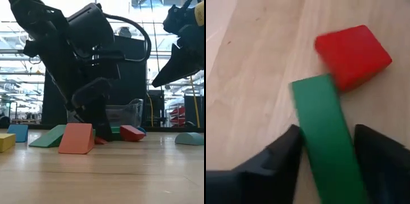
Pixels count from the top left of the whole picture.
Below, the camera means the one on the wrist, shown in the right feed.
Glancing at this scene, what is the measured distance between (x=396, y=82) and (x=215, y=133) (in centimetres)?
9.9

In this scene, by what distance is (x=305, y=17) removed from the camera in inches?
4.19

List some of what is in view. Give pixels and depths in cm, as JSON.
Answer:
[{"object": "green bar", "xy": [322, 130], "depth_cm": 8.4}, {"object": "red block", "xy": [354, 55], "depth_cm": 8.2}]

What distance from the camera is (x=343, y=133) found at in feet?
0.274

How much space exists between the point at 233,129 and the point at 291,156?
39mm

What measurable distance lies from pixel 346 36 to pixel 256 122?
0.062m

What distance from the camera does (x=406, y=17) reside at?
104mm

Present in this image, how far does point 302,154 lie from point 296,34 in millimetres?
66

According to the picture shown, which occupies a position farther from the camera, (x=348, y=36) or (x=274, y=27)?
(x=274, y=27)

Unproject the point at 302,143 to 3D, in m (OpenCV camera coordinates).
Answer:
(-0.003, 0.022, 0.095)

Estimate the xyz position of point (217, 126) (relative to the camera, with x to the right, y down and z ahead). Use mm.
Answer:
(-48, 13, 97)

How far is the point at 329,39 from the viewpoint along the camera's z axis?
0.279 ft

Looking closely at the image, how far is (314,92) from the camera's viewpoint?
88mm

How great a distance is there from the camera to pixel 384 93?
0.096 m

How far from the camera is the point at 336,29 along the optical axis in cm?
10.4

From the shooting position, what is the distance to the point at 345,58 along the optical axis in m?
0.082
